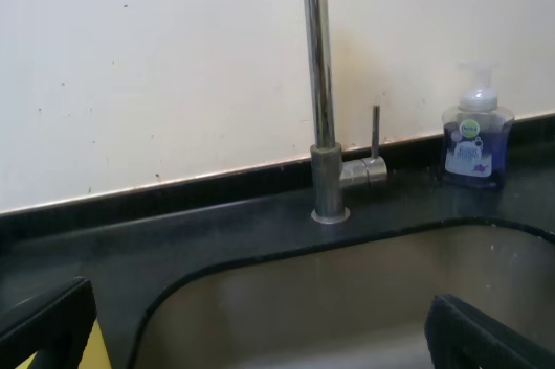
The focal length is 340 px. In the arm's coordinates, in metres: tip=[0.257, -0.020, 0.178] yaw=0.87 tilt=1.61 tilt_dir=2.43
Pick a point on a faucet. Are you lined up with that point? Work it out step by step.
Faucet: pixel (319, 97)
Going straight down, the gripper lands: below the image
Error right in the image ≈ 0.059 m
Error up in the image ≈ 0.331 m
Image right, in the arm's axes = (cos(yaw), sin(yaw)) = (cos(0.87), sin(0.87)) = (0.645, 0.764)
Image up, in the arm's axes = (-sin(yaw), cos(yaw)) = (-0.764, 0.645)
Move = error right × image right + error up × image up = 0.059 × (0.645, 0.764) + 0.331 × (-0.764, 0.645) = (-0.215, 0.259) m
Target = tip + move = (0.257, -0.020) + (-0.215, 0.259) = (0.042, 0.239) m
Length of the move = √((-0.215)² + 0.259²) = 0.337 m
Lined up (within 0.02 m)? 0.337 ≥ 0.02, so no
